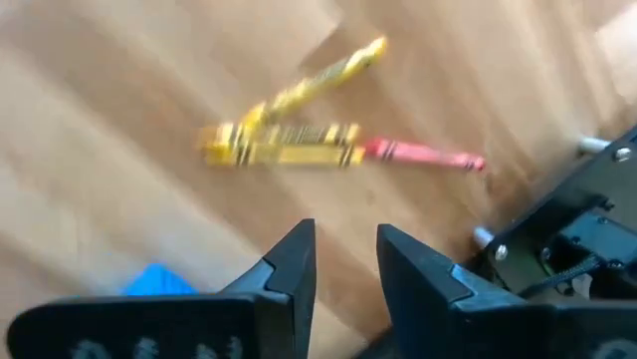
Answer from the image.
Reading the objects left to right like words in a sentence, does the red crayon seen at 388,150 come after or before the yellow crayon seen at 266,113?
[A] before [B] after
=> B
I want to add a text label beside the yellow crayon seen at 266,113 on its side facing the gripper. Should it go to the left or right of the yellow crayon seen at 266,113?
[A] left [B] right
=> B
